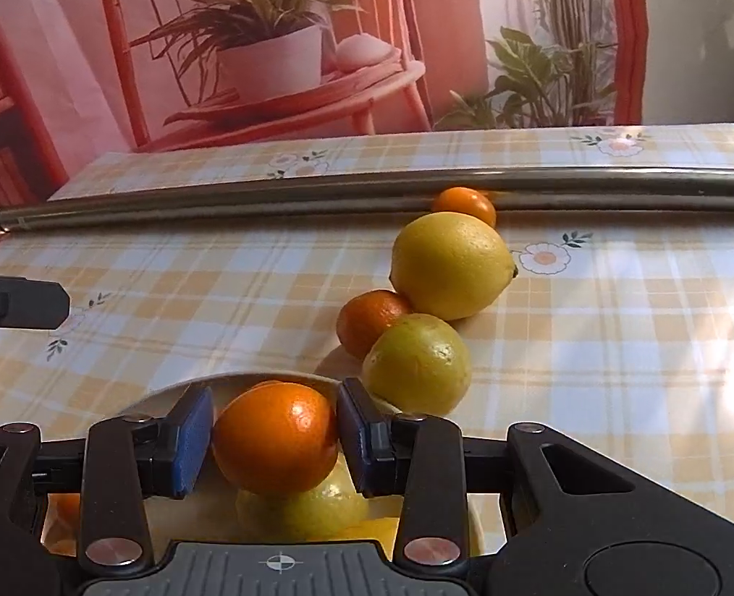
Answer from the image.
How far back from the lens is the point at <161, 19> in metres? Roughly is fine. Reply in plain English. 0.57 meters, roughly.
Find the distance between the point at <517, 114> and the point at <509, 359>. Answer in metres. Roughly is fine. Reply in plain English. Estimated: 0.71 meters.
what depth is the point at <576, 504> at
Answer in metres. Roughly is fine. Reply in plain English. Estimated at 0.07 meters.
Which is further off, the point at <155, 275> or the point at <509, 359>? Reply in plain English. The point at <155, 275> lies farther out.
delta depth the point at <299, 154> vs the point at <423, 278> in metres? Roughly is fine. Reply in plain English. 0.22 meters behind.
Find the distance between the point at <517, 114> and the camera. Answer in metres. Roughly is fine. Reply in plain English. About 0.85 meters from the camera.
